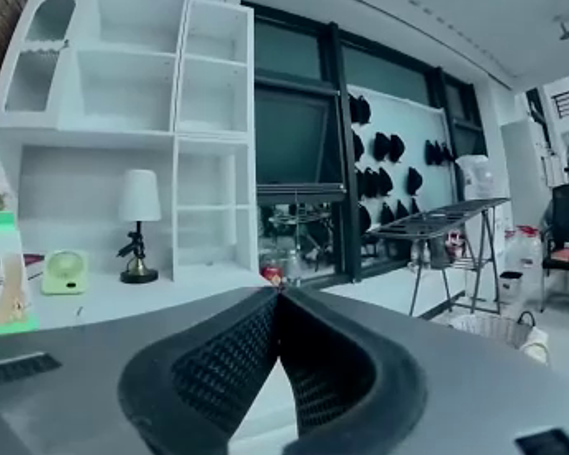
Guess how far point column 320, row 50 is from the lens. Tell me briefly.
I'd estimate 6.0 feet.
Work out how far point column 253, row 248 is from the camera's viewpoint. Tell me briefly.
Close to 3.0 feet.
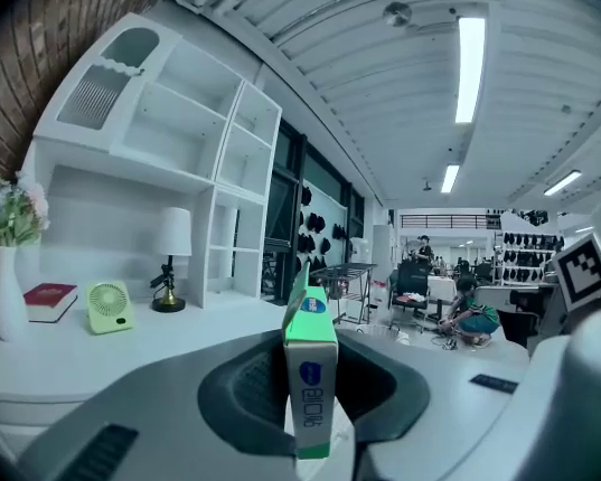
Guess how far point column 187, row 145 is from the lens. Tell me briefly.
I'd estimate 2.4 feet.
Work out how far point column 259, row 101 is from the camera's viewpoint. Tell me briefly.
Close to 2.8 feet.
